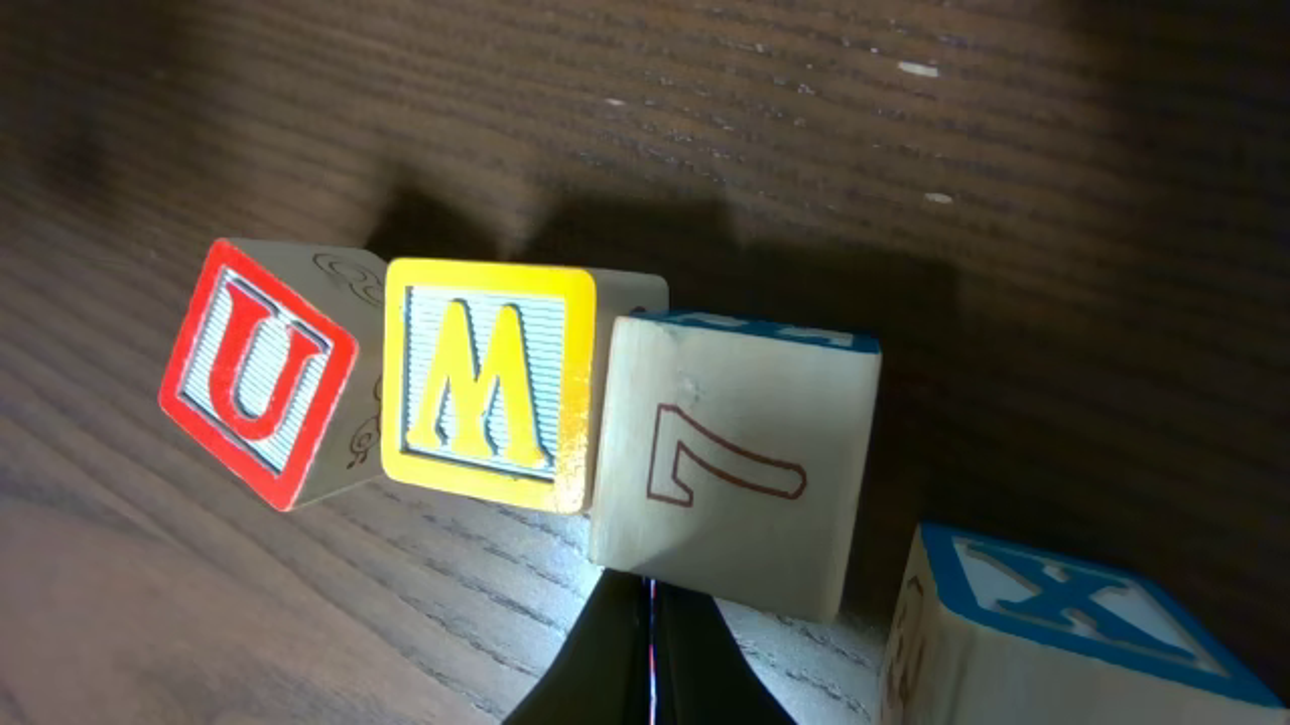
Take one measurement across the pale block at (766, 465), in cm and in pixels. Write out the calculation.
Actual span: about 2.9 cm
Opposite edges: (601, 440), (859, 480)
Span in pixels = sqrt((859 - 601)^2 + (480 - 440)^2) = 261 px
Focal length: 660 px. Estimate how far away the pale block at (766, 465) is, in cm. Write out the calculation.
Depth = focal length * actual span / span in pixels = 660 * 2.9 / 261 = 7.3 cm
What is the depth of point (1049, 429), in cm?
8.7
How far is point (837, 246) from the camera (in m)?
0.093
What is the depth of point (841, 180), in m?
0.092
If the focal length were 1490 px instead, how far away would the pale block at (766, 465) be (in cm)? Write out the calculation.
Depth = focal length * actual span / span in pixels = 1490 * 2.9 / 261 = 16.6 cm
